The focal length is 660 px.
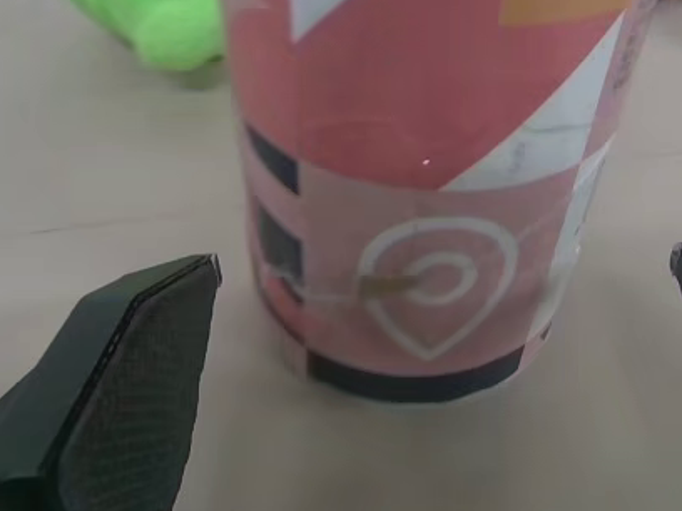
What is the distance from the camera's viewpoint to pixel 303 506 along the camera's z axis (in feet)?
0.309

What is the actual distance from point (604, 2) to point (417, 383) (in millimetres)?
69

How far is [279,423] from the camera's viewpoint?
0.352ft

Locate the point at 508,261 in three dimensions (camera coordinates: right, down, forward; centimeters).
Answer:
(2.4, 0.1, 9.3)

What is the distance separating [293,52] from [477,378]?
65 mm

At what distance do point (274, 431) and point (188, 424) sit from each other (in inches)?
0.91

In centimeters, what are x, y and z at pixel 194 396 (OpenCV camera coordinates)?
(-1.9, 1.9, 9.0)

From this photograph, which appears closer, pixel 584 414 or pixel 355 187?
pixel 355 187

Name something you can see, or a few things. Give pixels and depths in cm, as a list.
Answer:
- tube [425, 99]: 7.5 cm

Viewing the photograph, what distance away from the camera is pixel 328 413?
111 millimetres

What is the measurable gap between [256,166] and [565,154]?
1.78 inches

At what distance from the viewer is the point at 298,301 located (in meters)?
0.110

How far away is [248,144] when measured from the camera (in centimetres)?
10.1

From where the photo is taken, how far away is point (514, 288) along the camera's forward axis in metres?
0.101

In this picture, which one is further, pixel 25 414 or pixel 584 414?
pixel 584 414

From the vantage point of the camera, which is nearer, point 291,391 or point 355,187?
point 355,187

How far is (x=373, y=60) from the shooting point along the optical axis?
7.5 cm

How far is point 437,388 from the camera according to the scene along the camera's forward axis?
11.5 cm
